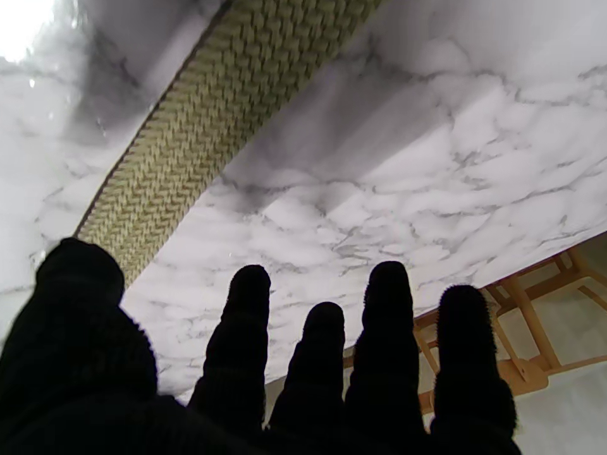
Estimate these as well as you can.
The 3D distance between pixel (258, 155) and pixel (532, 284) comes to 0.62 metres.
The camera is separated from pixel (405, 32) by 0.12 metres.
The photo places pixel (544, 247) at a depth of 0.36 metres.
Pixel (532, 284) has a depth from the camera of 0.59 metres.
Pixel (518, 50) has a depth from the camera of 0.14 metres.
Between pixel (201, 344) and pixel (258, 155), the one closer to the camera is pixel (258, 155).
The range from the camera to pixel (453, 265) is 0.33 metres.
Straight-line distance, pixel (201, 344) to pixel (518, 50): 0.33 metres.
